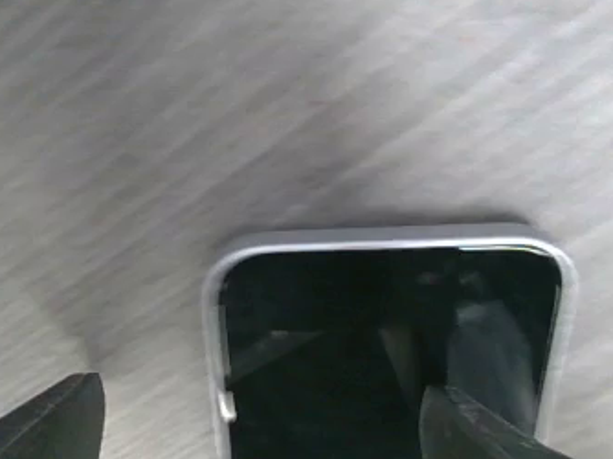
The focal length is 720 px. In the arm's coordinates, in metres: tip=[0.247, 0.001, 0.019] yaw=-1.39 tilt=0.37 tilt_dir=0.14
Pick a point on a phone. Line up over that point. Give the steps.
Phone: at (334, 324)
Spot straight below the gripper: (257, 390)
Error right in the image ≈ 0.016 m
Error up in the image ≈ 0.016 m
Image right, in the arm's axes = (cos(yaw), sin(yaw)) = (cos(-1.39), sin(-1.39)) = (0.180, -0.984)
Image up, in the arm's axes = (-sin(yaw), cos(yaw)) = (0.984, 0.180)
Move = error right * image right + error up * image up = 0.016 * (0.180, -0.984) + 0.016 * (0.984, 0.180) = (0.019, -0.013) m
Target = tip + move = (0.247, 0.001) + (0.019, -0.013) = (0.266, -0.012) m
Distance to move = sqrt(0.019^2 + (-0.013)^2) = 0.023 m
Lined up to begin with (within 0.02 m)? 0.023 >= 0.02, so no
